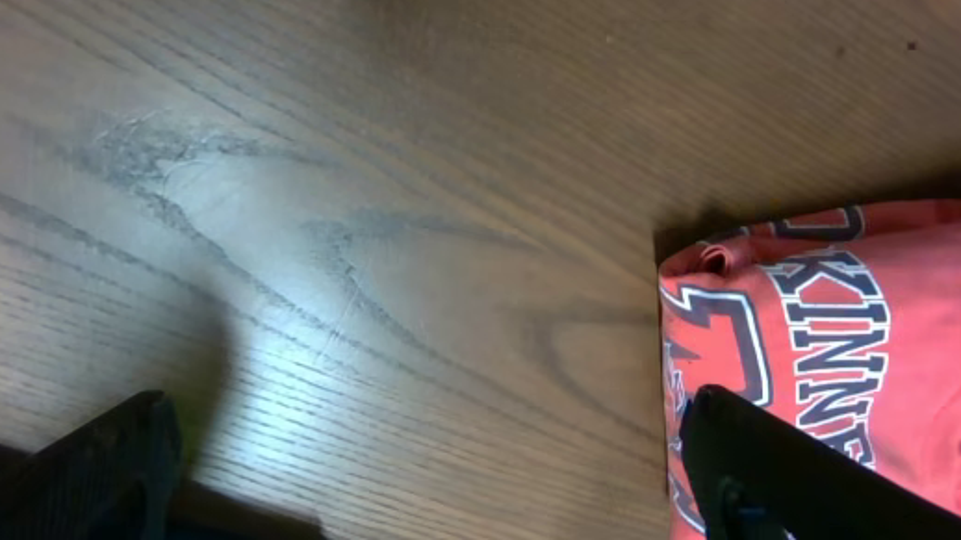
Report fingertip-to-cloth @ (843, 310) range. Reply in plain English. -> The distance from the fingertips to the cloth is 24 cm.
